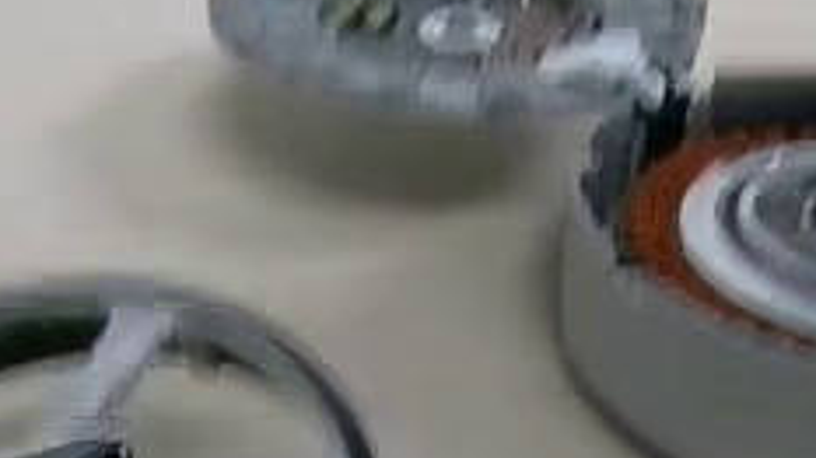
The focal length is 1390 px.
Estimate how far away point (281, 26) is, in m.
0.238
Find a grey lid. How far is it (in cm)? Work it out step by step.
Position in the image: (432, 22)
Endpoints: (211, 0), (700, 41)
Apparent size = sqrt((700 - 211)^2 + (41 - 0)^2) = 491 px
True size ≈ 8.6 cm
Distance from the camera = focal length * true size / apparent size = 1390 * 8.6 / 491 = 24.3 cm
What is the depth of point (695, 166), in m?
0.221
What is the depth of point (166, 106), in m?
0.269
